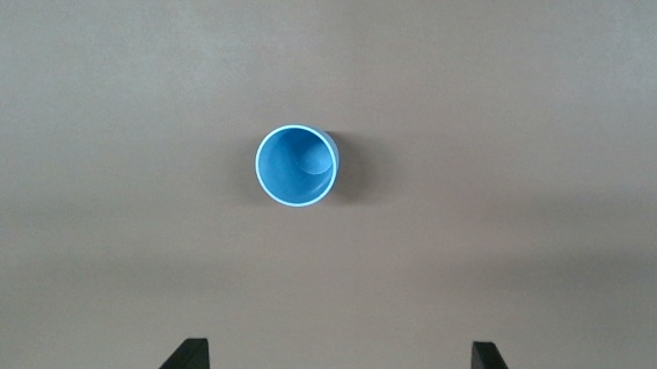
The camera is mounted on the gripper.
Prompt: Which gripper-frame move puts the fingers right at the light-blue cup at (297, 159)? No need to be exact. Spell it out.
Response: Seventy-six millimetres left / fifty millimetres up / three hundred seventy-seven millimetres forward.

